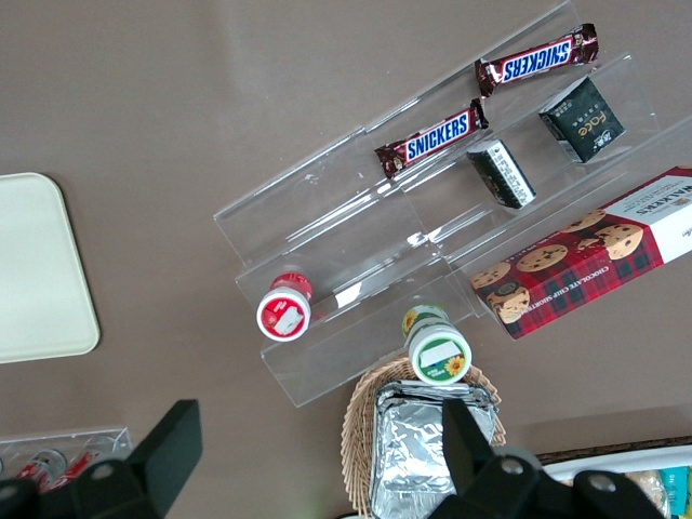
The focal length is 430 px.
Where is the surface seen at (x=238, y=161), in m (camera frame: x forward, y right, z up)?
(0.556, -0.148, 0.123)

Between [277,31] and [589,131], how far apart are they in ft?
1.216

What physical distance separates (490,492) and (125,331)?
62.6cm

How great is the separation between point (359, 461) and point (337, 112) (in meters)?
0.486

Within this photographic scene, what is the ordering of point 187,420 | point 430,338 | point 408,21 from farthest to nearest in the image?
point 408,21, point 430,338, point 187,420

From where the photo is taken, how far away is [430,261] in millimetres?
456

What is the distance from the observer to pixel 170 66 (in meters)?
0.530

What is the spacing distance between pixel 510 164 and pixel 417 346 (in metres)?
0.203

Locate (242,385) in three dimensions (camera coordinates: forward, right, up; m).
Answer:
(0.631, -0.161, -0.190)

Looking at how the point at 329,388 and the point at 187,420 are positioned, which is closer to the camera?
the point at 187,420

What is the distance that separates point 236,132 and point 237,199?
0.085 meters

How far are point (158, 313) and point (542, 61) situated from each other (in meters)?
0.585

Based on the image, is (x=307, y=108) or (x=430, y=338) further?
(x=307, y=108)

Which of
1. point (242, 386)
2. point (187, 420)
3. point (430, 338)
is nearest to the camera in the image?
point (187, 420)

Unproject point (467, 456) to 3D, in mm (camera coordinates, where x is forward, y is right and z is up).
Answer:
(110, 29, -51)

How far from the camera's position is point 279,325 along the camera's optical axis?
414 millimetres

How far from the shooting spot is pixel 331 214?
1.857 feet

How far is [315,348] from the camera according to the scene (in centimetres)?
49.8

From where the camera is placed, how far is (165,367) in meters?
0.624

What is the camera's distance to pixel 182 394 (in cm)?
63.4

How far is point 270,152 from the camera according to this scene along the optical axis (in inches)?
21.82

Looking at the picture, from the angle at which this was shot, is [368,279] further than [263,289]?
Yes

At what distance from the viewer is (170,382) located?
630mm
